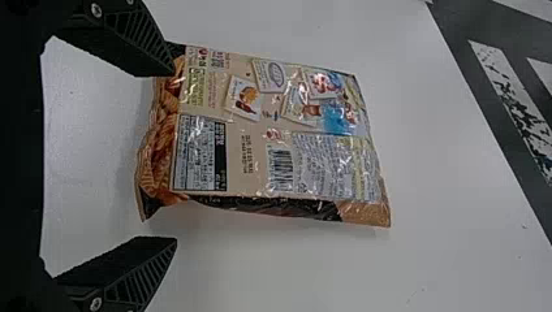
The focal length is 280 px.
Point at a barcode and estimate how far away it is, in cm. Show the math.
Location: (280, 161)
Opposite edges: (280, 149), (281, 190)
Size in pixels = sqrt((281 - 280)**2 + (190 - 149)**2) = 41 px
True size ~ 3.3 cm
Distance = focal length * true size / size in pixels = 280 * 3.3 / 41 = 22.5 cm
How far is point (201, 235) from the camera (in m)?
0.210
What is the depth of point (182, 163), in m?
0.193
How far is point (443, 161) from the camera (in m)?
0.341
